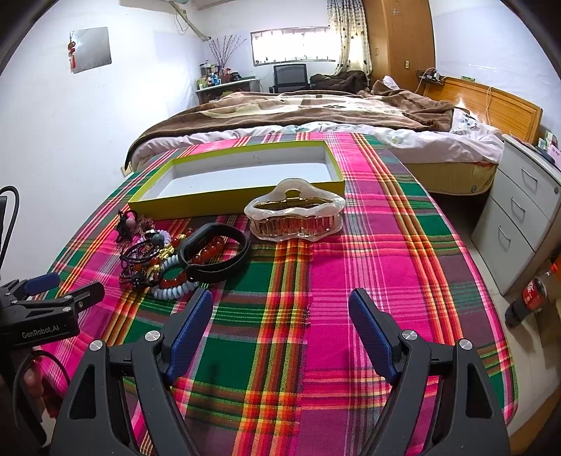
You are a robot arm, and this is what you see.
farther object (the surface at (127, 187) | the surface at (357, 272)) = surface at (127, 187)
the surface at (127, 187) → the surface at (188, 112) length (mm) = 877
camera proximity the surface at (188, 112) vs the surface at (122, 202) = surface at (122, 202)
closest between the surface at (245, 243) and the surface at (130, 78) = surface at (245, 243)
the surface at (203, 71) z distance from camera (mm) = 2161
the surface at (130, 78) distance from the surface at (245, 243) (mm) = 2040
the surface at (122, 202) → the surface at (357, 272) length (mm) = 405
